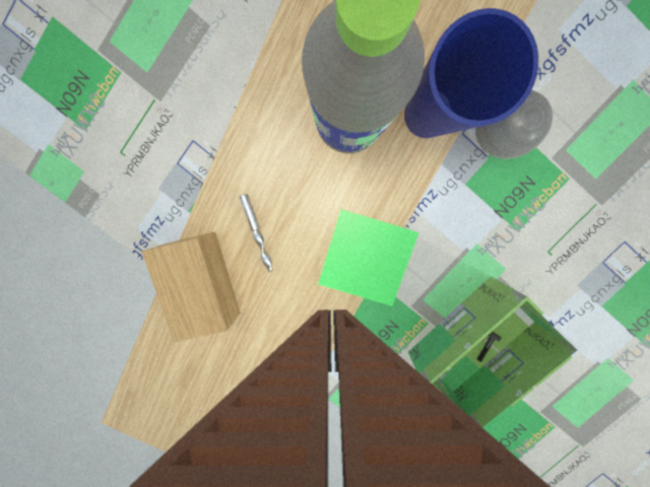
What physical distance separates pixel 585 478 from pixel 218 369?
46.1 centimetres

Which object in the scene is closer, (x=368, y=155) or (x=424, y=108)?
(x=424, y=108)

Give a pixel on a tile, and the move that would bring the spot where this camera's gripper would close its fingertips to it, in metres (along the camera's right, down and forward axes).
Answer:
(368,257), offset (0.042, -0.015, 0.179)

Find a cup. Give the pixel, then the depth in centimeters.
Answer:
(474,74), 22.2 centimeters

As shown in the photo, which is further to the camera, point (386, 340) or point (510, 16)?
point (386, 340)

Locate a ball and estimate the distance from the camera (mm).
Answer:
[518,129], 228 mm

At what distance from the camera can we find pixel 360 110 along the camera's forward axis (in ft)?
0.491

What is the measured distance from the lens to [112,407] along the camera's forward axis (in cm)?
34.6

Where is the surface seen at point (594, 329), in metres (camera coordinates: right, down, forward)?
(0.294, 0.094, 0.314)

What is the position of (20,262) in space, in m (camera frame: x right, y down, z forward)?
(-1.332, 0.082, 1.259)

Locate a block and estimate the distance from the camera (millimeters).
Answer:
(193,286), 269 millimeters

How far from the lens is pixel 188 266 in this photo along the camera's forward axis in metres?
0.265

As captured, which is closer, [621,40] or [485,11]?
[485,11]

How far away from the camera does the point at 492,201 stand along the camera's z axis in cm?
29.2

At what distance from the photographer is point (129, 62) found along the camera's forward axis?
27.7 cm

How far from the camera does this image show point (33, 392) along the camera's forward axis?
1379 mm

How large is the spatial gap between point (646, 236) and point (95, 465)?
7.186 ft

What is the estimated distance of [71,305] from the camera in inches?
50.81

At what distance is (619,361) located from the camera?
12.60 inches

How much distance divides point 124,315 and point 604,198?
1.594m

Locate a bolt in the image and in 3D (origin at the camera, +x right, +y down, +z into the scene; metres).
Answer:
(488, 345), at (0.174, 0.109, 0.307)

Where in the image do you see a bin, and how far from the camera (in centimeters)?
(503, 361), 30.6 centimeters

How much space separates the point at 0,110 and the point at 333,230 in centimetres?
35.6
